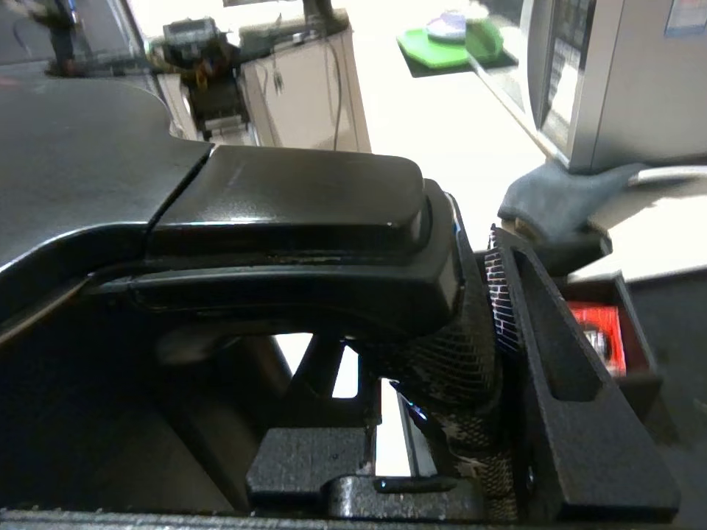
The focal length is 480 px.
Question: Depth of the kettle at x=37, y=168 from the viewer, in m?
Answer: 0.082 meters.

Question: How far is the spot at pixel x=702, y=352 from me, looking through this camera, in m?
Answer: 0.362 meters.

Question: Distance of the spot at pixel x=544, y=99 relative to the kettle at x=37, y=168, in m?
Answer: 0.607 meters.

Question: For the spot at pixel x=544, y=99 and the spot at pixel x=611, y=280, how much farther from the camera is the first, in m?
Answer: 0.236 meters.

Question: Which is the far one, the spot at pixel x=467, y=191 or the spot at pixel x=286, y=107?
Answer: The spot at pixel x=286, y=107.

